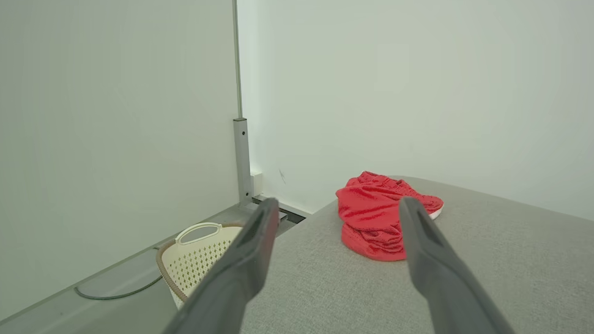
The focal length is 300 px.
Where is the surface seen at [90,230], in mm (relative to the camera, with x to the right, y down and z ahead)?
(-478, 149, 727)

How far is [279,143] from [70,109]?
0.57 metres

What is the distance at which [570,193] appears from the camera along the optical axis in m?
0.56

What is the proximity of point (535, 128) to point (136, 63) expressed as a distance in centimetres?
91.8

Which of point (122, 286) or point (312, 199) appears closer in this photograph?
point (122, 286)

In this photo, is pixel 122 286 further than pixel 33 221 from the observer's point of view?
Yes

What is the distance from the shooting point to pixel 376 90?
808mm

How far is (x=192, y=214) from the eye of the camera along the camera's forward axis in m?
0.95

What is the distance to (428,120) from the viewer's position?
73.3 cm

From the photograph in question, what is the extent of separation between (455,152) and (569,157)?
0.771ft

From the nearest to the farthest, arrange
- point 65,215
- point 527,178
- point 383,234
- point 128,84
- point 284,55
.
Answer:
point 383,234
point 527,178
point 65,215
point 128,84
point 284,55

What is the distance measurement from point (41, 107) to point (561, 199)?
3.581 ft

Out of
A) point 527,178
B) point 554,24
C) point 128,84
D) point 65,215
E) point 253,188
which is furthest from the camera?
point 253,188

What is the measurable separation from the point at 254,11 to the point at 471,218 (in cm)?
90.8

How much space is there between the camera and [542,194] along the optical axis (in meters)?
0.59

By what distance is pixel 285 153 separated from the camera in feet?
3.51

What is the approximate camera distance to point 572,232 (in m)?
0.36

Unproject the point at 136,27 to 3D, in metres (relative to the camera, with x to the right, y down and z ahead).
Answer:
(-0.361, -0.315, 0.745)

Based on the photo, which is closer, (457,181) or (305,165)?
(457,181)

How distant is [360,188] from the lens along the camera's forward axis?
0.42m

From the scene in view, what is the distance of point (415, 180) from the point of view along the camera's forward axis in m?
0.60

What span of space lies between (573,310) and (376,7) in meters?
0.76

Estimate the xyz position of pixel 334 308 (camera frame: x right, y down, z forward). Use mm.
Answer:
(40, 148, 292)
